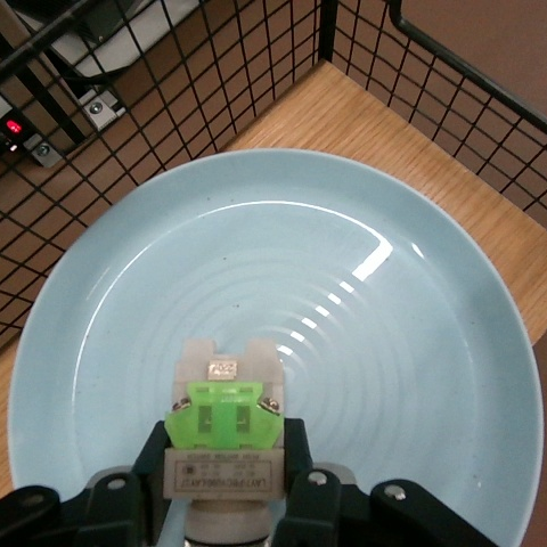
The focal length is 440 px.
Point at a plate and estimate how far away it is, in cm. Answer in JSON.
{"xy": [402, 342], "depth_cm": 17.2}
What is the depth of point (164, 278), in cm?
18.4
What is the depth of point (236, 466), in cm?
13.1
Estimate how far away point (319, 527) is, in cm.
9.0
